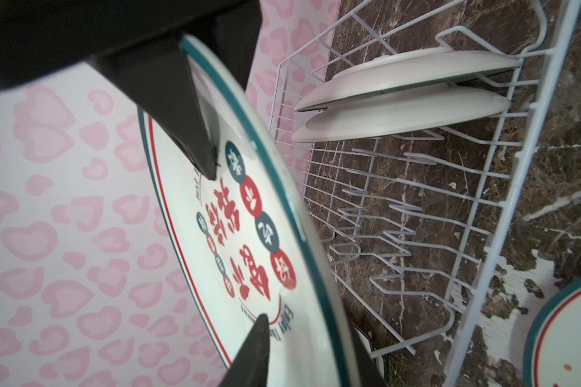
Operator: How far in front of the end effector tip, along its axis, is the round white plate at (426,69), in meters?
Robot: 0.105
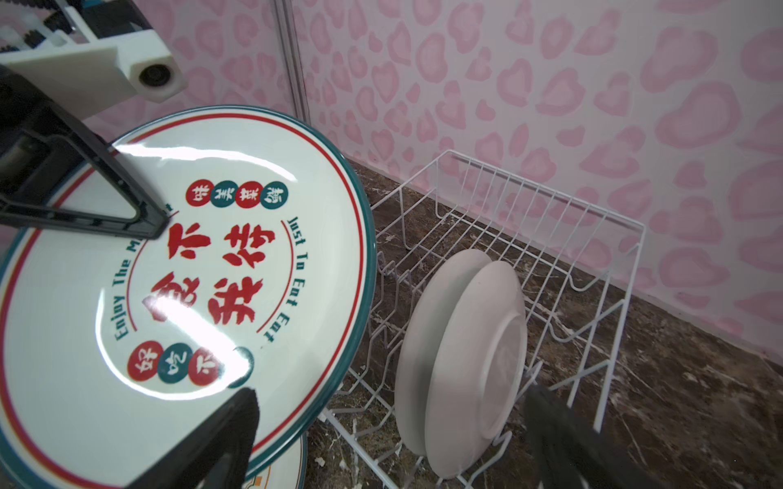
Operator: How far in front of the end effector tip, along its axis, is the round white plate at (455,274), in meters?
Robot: 0.145
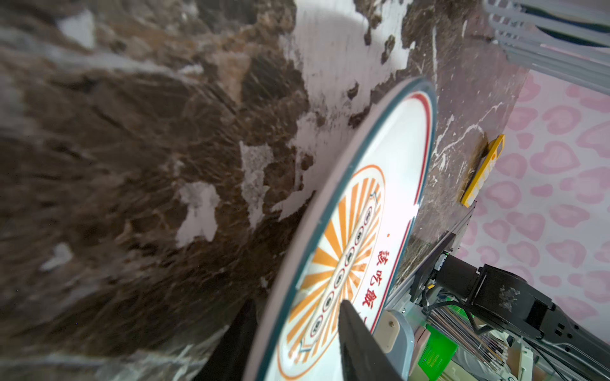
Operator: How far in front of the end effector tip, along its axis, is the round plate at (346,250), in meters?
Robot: 0.032
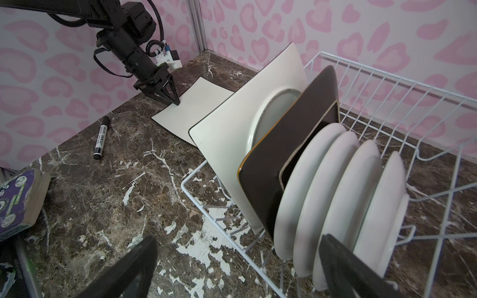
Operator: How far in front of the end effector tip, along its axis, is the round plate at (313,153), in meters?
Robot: 0.098
